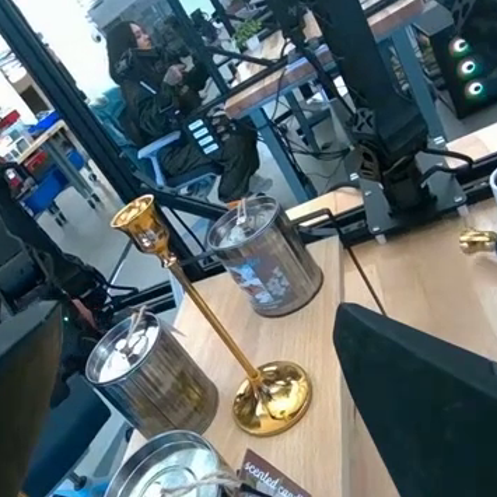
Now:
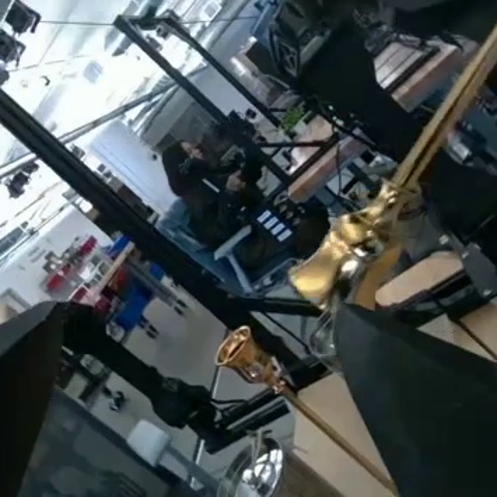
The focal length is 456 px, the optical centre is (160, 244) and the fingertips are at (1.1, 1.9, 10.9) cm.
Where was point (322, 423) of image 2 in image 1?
[204, 303]
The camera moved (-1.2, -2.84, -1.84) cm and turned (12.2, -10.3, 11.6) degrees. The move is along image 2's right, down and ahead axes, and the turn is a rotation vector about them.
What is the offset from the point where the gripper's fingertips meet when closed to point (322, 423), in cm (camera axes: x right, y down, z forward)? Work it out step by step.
Match in image 1: (204, 303)
Lens distortion: small
Without the rotation = (204, 303) rotated by (-12.2, 10.3, -11.6) degrees = (316, 390)
Shift in y = 390 - 423 = -33 px
Pixels from centre = 390 - 244 = 146 px
Depth = (focal length × move down - pixels from centre × move ahead) / shift = (456 × (-2.84) - 146 × (-1.84)) / (-33) = (-1295.04 - (-268.64)) / (-33) = -1026.4 / (-33) = 31.1 cm
Right of the camera ≈ 11.2 cm
Down from the camera ≈ 12.4 cm
Offset = (right, down, depth) - fingertips = (11.2, 12.4, 31.1) - (1.1, 1.9, 10.9) = (10.1, 10.5, 20.2) cm
Between the fingers? no
